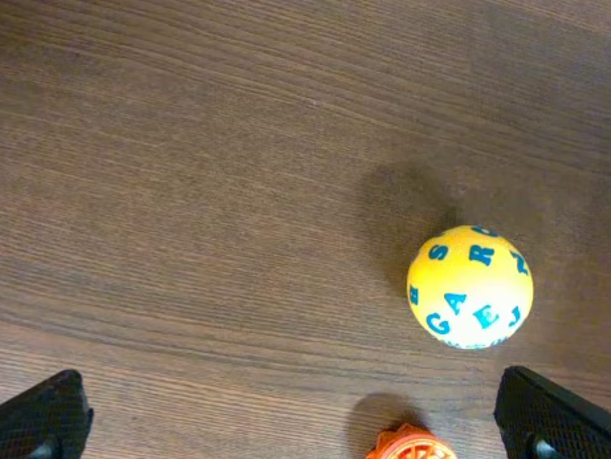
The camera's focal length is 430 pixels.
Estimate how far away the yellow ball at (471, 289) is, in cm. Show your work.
Physical span ≈ 6.1 cm
Opposite edges: (423, 247), (516, 328)
Apparent span = sqrt((516 - 423)^2 + (328 - 247)^2) = 123 px
Distance = focal length * physical span / apparent span = 430 * 6.1 / 123 = 21.3 cm
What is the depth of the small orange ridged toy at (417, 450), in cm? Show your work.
Physical span ≈ 4.4 cm
Opposite edges: (373, 450), (451, 450)
Apparent span = 451 - 373 = 78 px
Distance = focal length * physical span / apparent span = 430 * 4.4 / 78 = 24.3 cm
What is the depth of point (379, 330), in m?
0.267
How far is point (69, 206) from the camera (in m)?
0.248
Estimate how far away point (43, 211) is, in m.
0.246
